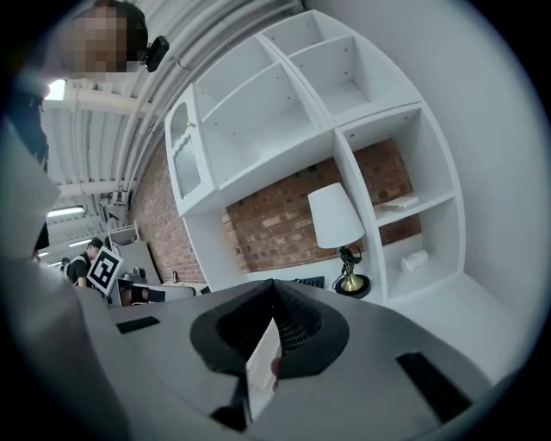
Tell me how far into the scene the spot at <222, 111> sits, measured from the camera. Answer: roughly 425 mm
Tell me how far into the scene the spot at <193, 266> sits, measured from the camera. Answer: roughly 1153 mm
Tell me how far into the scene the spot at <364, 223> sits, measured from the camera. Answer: roughly 339 mm
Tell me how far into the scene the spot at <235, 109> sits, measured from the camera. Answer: roughly 443 mm
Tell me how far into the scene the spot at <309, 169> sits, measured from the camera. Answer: roughly 601 mm
